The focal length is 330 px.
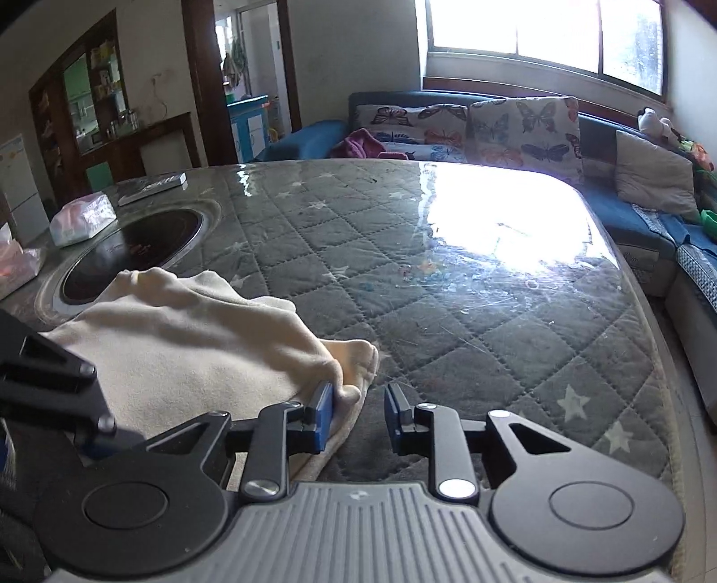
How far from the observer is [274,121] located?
11.437 ft

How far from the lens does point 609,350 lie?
0.621ft

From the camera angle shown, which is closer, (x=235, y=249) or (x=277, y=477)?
(x=277, y=477)

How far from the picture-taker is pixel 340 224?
1.157ft

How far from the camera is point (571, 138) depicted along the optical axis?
131.5 centimetres

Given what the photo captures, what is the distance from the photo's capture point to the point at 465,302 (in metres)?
0.241

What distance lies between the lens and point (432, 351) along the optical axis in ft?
0.681

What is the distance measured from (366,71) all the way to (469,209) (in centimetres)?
180.0

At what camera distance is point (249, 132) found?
9.364 feet

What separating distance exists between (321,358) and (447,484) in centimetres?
11.9

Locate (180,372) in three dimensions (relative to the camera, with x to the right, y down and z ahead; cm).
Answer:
(-10.9, 3.7, 17.8)

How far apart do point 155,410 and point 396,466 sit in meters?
0.127

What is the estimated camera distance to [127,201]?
552mm

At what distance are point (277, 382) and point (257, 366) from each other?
0.029 m

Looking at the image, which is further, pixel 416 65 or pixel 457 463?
pixel 416 65

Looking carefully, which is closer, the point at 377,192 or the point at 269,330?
the point at 269,330

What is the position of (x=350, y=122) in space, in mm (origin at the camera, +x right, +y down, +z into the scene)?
(-54, -1089, 1694)

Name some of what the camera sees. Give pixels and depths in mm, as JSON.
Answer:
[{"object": "cream garment", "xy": [179, 354], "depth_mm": 193}, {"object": "quilted table cover", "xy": [448, 287], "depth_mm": 257}, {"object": "round induction hob", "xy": [130, 250], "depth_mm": 380}]
